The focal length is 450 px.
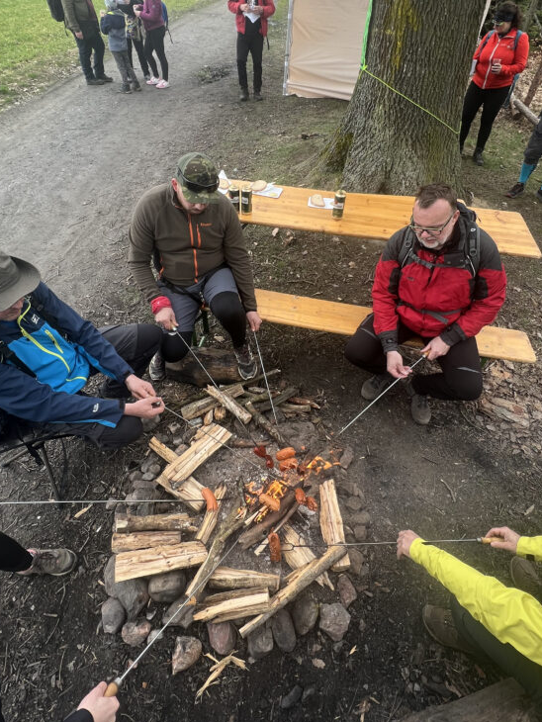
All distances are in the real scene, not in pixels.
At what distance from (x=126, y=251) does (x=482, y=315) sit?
440 cm

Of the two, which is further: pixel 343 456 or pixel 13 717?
pixel 343 456

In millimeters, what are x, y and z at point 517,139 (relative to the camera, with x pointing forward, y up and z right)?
(8400, 4322, 4810)

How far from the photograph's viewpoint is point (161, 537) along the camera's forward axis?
3058 millimetres

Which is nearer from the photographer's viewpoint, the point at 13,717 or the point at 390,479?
the point at 13,717

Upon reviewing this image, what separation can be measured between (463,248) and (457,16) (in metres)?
3.19

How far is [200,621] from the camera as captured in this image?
288 centimetres

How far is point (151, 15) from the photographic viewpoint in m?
9.55

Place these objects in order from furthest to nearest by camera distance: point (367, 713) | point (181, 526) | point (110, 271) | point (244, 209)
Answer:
1. point (110, 271)
2. point (244, 209)
3. point (181, 526)
4. point (367, 713)

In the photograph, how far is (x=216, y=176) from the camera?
3.42 meters

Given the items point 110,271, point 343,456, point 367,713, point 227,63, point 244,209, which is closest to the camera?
point 367,713

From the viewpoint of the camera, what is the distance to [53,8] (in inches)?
359

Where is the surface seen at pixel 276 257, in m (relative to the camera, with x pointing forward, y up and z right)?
(5.77, 1.36, 0.07)

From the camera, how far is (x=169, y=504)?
3.33 metres

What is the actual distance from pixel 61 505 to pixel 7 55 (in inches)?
548

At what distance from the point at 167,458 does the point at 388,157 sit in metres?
4.41

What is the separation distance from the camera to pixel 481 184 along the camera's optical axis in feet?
22.6

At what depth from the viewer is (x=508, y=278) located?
5437 mm

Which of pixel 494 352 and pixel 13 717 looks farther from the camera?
pixel 494 352

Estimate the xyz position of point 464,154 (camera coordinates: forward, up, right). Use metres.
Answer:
(7.66, 3.66, 3.42)

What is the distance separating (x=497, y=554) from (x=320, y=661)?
1457 mm

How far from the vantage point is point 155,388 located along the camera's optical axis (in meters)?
4.22

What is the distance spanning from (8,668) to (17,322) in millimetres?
2020
